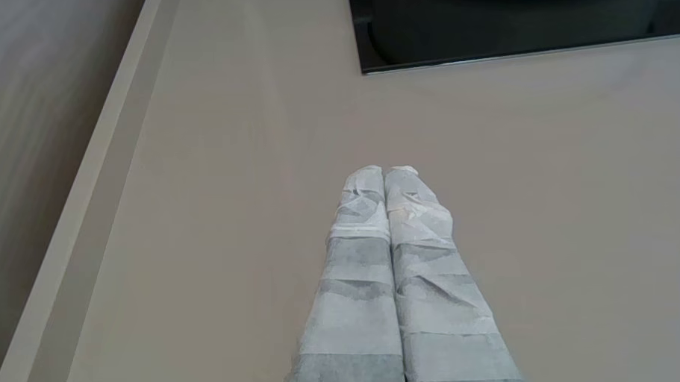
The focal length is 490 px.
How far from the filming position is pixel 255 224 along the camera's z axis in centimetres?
30.2

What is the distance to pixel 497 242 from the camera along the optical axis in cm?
28.2

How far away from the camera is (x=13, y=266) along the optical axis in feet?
1.025

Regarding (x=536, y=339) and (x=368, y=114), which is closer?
(x=536, y=339)

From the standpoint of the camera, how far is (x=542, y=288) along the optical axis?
0.261 m

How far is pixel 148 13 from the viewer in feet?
1.444

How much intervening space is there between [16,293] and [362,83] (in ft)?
0.935

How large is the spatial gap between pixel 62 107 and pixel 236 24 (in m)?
0.172

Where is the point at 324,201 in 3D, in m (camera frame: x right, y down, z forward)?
(-0.011, 0.007, 0.310)

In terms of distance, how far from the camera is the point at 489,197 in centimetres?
30.4

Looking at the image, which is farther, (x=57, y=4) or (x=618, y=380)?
(x=57, y=4)

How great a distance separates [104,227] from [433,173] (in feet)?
0.693

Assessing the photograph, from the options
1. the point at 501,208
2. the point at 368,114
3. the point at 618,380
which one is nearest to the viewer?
the point at 618,380

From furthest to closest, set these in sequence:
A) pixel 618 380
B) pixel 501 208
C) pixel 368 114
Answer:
pixel 368 114, pixel 501 208, pixel 618 380

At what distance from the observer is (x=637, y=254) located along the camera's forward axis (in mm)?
271

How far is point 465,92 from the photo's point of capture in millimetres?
374

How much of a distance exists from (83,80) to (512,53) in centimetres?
35.1

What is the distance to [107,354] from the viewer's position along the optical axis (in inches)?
9.92

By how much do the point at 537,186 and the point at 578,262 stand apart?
2.30 inches

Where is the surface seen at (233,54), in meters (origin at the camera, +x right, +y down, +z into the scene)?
(-0.094, -0.117, 0.428)

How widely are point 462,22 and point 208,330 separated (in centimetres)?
33.7

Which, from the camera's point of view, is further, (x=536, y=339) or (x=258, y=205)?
(x=258, y=205)

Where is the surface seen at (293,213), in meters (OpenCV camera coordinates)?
(-0.030, 0.015, 0.305)
